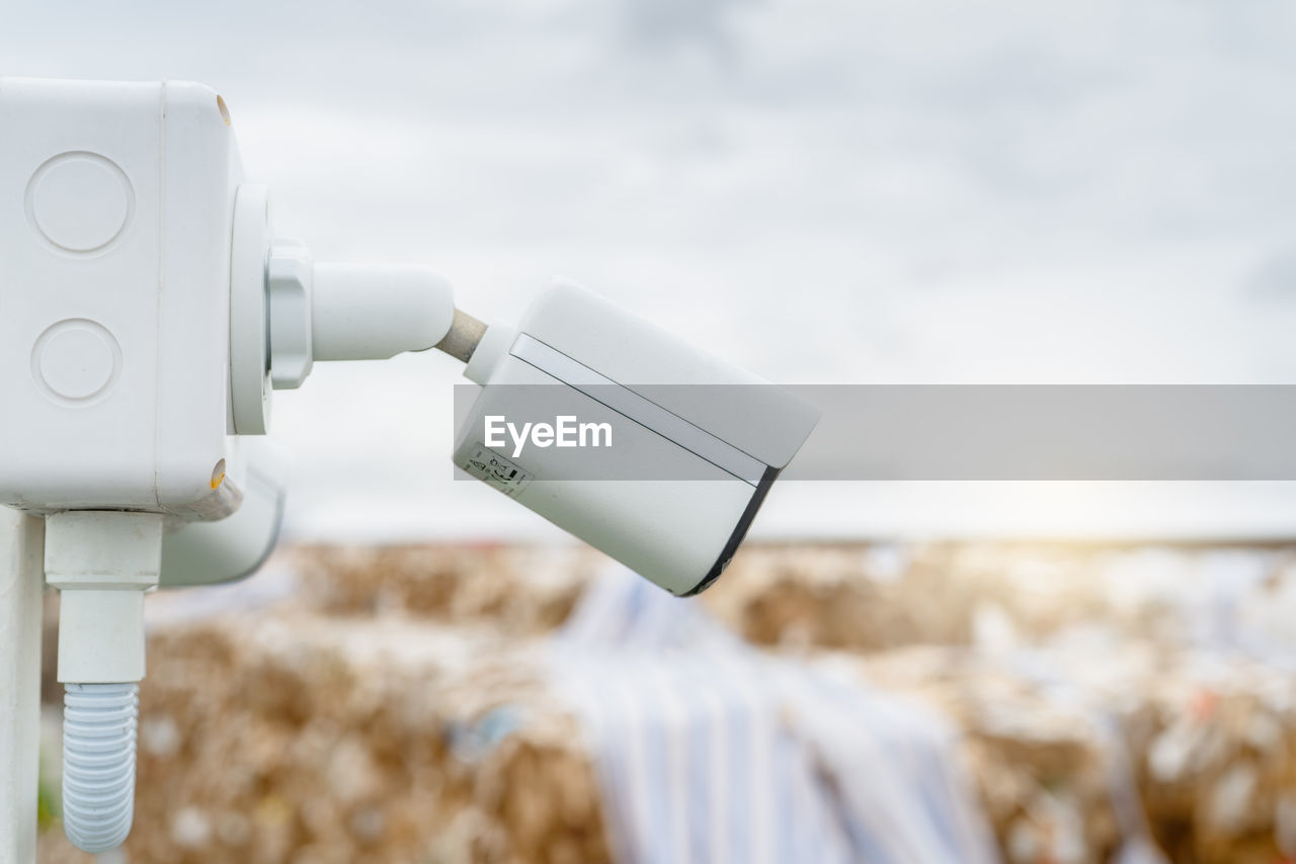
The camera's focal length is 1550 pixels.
(1) How far does the camera housing @ column 648, row 446 lie from the point of view of this shot? Round it. Reply in plain English.
Solution: Close to 69 cm.
(2) Hey, how wide's the ribbed conduit tube @ column 98, row 763? Round it. Reply in plain English.
Solution: Something like 3 cm.
(3) So how far away from us is the ribbed conduit tube @ column 98, row 763 in this picture? Round it. Reply in plain English.
Solution: Maybe 68 cm.
